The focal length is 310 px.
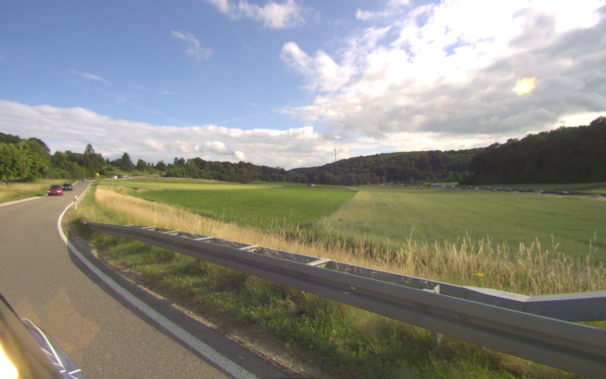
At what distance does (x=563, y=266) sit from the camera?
1962 cm

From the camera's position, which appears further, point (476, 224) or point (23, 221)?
point (476, 224)

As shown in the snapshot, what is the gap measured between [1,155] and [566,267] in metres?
98.6

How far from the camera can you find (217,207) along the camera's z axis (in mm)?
52696

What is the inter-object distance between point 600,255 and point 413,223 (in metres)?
15.3

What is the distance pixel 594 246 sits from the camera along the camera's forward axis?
26.4 meters

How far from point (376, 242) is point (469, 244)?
9.63 m

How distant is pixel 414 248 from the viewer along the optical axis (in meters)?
20.0

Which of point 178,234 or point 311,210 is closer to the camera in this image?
point 178,234

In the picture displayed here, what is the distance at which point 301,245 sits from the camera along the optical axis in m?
23.5

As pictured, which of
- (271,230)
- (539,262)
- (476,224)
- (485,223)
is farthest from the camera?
(485,223)

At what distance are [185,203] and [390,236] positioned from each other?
41.0m

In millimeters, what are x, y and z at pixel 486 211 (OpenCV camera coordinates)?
(41457, 4863, 69241)

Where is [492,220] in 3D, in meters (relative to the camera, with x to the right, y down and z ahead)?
(30.78, 4.89, 49.78)

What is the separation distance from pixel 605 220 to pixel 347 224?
43095mm

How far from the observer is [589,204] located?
70.1 metres

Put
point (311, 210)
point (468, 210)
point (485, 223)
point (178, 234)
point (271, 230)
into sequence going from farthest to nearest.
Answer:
point (468, 210)
point (311, 210)
point (485, 223)
point (271, 230)
point (178, 234)

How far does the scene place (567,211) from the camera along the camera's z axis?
62709 mm

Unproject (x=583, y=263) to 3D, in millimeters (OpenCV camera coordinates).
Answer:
(18299, 4688, 20209)

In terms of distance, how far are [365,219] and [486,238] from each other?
41.5ft

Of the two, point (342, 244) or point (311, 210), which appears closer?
point (342, 244)

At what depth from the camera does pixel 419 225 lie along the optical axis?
116ft

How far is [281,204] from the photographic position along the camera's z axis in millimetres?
67027
